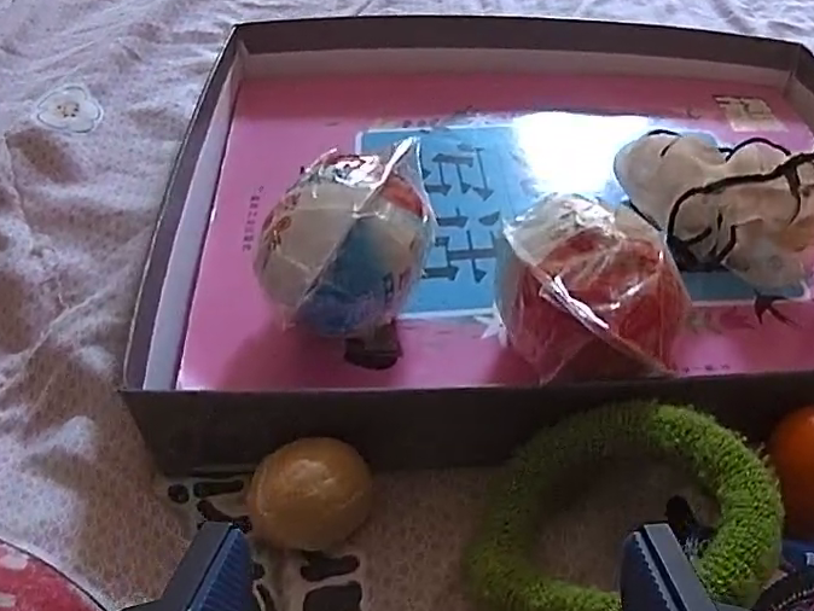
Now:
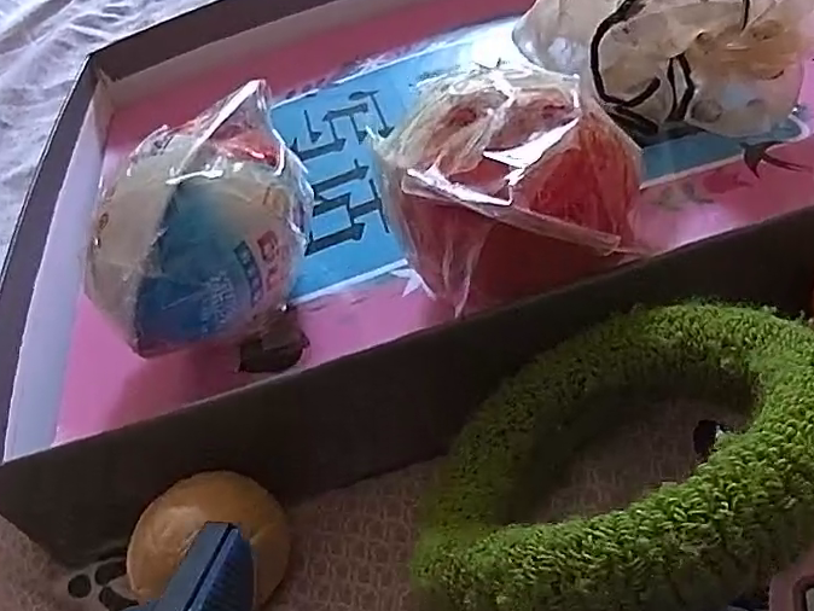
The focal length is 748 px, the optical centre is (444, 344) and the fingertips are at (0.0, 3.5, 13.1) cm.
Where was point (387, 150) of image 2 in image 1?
[516, 241]
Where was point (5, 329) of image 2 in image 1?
[155, 272]
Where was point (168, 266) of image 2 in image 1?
[335, 278]
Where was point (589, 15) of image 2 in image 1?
[680, 177]
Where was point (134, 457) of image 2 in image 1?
[252, 411]
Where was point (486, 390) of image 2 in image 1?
[530, 431]
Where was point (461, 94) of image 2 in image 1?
[584, 225]
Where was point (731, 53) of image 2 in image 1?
[772, 231]
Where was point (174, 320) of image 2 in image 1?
[322, 317]
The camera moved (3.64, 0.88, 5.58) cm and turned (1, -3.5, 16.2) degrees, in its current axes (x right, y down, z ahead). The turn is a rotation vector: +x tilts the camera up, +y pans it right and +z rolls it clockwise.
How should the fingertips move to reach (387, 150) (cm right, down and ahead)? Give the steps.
Same point in image 1: (516, 241)
Lens distortion: small
Without the rotation = (516, 241) rotated by (-1, 3.5, -16.2) degrees = (532, 231)
Parallax in x = 532 - 387 = 145 px
Pixels from centre = 532 - 444 = 88 px
Depth = (focal length × move right - pixels from centre × move ahead) / parallax = (748 × 3.64 - 88 × 5.58) / 145 = (2722.72 - 491.04) / 145 = 2231.68 / 145 = 15.4 cm
Right of the camera = (x - centre x) × depth / focal length = (387 - 444) × 15.4 / 748 = -1.2 cm
Down from the camera = (y - centre y) × depth / focal length = (150 - 344) × 15.4 / 748 = -4.0 cm
Offset = (right, down, depth) - fingertips = (-1.2, -4.0, 15.4) - (0.0, 3.5, 13.1) = (-1.2, -7.5, 2.3) cm
Would closing now pinch that exact spot? no
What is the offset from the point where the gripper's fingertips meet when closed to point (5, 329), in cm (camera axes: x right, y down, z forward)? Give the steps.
Same point in image 1: (155, 272)
Lens distortion: too large to triangulate
Estimated depth ≈ 17.4 cm
Right of the camera ≈ -11.6 cm
Down from the camera ≈ -0.4 cm
Offset = (right, down, depth) - fingertips = (-11.6, -0.4, 17.4) - (0.0, 3.5, 13.1) = (-11.6, -3.9, 4.3) cm
Would closing now pinch that exact spot? no
